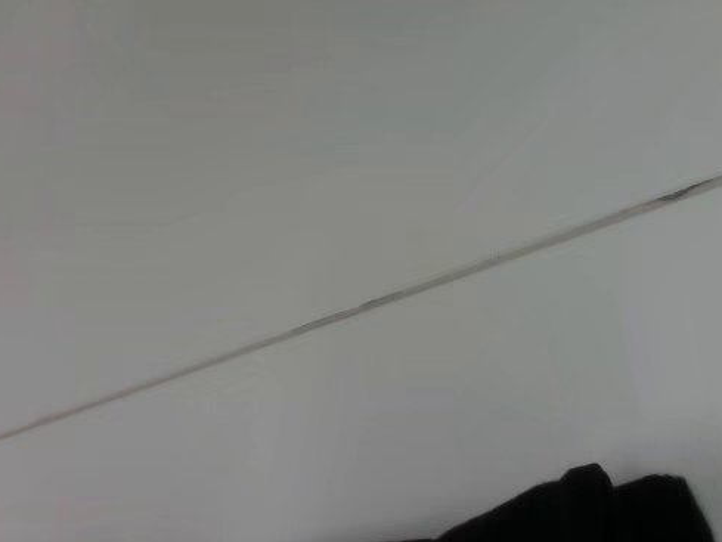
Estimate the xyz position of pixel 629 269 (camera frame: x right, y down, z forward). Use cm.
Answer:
(8.2, 0.0, 27.2)

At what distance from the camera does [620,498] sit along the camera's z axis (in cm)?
21.4

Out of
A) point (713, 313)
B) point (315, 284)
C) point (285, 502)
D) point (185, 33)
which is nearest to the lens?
point (713, 313)

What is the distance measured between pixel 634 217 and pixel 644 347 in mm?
49

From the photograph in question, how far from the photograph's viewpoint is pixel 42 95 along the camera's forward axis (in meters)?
0.634

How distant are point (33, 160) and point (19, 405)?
0.213 m

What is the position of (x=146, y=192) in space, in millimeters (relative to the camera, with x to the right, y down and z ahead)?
(-112, -41, 469)

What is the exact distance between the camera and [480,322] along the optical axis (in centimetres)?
29.3

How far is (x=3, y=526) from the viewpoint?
1.216 ft

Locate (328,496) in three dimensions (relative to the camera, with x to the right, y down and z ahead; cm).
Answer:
(-1.0, 7.2, 28.5)

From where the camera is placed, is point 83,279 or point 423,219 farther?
point 83,279

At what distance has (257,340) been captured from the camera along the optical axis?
0.350m

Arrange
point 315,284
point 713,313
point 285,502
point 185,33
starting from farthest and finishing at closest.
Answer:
point 185,33 → point 315,284 → point 285,502 → point 713,313

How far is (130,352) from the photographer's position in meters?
0.393

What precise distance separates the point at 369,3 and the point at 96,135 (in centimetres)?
19.5

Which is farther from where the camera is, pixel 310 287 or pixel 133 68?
pixel 133 68

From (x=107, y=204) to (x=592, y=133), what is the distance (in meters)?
0.278

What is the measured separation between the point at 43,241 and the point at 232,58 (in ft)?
0.482

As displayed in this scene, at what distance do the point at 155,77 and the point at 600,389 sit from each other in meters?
0.381

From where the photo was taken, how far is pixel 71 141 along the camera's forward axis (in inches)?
22.05

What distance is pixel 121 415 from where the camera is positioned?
370 millimetres

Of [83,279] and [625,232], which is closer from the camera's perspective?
[625,232]

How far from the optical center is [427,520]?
260 millimetres
